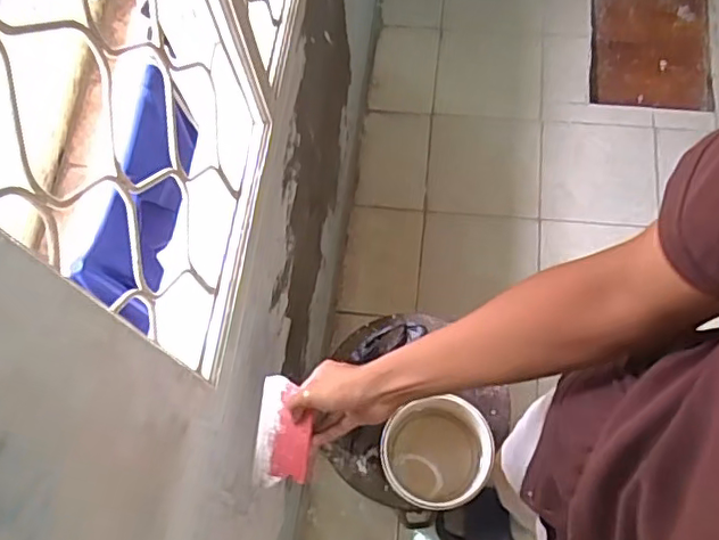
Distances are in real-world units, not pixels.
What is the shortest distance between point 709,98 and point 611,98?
10.80 inches

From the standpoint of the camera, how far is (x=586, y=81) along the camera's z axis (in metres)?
1.865

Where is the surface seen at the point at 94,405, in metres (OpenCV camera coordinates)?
(-0.207, 0.105, 0.506)

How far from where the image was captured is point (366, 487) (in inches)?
41.71

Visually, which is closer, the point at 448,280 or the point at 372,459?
the point at 372,459

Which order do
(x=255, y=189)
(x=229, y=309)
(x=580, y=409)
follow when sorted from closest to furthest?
(x=580, y=409) → (x=229, y=309) → (x=255, y=189)

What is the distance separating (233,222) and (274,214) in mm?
158

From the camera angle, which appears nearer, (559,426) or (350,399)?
(559,426)

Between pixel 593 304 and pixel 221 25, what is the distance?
1.790ft

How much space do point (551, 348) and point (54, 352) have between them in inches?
14.25

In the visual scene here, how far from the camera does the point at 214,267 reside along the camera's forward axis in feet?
2.785

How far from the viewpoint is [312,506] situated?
1463 mm

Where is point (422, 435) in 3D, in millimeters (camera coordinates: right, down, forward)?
(101, 264, 1031)

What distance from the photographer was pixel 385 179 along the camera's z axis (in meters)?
1.731

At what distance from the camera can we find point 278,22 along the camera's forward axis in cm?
100.5

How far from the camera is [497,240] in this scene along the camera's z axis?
1720 millimetres

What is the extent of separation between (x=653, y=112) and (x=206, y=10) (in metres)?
1.470

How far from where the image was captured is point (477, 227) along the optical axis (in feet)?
5.623

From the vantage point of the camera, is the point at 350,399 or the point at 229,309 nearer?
the point at 350,399

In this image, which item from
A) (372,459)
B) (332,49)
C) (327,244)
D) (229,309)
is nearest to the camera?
(229,309)

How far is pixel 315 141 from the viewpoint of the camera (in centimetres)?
135.9

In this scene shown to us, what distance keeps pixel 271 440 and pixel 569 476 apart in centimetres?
35.9

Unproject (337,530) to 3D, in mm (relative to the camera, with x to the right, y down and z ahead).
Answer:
(-50, 580, 1446)
